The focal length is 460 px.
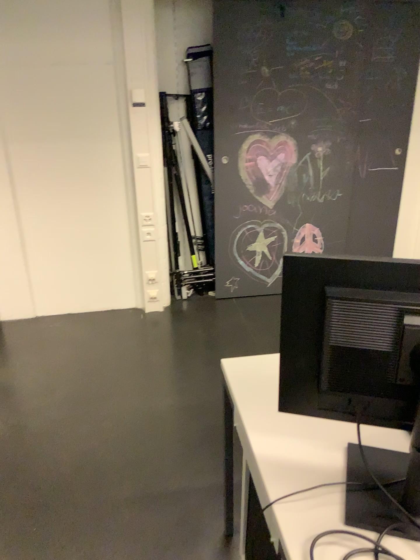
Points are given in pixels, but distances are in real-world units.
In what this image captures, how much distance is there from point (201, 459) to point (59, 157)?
6.81ft

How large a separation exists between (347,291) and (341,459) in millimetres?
440

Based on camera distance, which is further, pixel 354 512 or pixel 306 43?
pixel 306 43

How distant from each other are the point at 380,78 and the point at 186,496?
291cm

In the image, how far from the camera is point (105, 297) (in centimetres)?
343

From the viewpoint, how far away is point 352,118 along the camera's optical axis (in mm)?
3258

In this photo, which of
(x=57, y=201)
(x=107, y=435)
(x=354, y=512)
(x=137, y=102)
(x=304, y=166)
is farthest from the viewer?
(x=304, y=166)

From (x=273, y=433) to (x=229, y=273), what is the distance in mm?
2483

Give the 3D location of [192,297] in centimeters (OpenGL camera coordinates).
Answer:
(-13, -18, -361)

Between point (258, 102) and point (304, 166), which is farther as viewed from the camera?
point (304, 166)

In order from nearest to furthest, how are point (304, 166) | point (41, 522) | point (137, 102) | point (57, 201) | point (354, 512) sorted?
point (354, 512), point (41, 522), point (137, 102), point (57, 201), point (304, 166)

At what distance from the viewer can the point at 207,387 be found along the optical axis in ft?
8.33

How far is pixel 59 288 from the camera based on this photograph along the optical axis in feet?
11.0

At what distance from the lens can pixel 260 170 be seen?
3285 mm

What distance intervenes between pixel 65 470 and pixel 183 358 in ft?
3.27

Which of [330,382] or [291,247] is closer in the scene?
[330,382]

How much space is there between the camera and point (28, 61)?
278 cm

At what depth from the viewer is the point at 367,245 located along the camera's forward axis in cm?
366

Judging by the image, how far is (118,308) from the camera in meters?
3.46

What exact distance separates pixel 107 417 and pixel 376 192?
2.52 m

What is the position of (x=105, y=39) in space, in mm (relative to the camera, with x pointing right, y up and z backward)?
(-630, 1420, -2814)

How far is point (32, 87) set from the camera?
2838 millimetres

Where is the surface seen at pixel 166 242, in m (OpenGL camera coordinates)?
(-0.32, 0.23, -3.52)
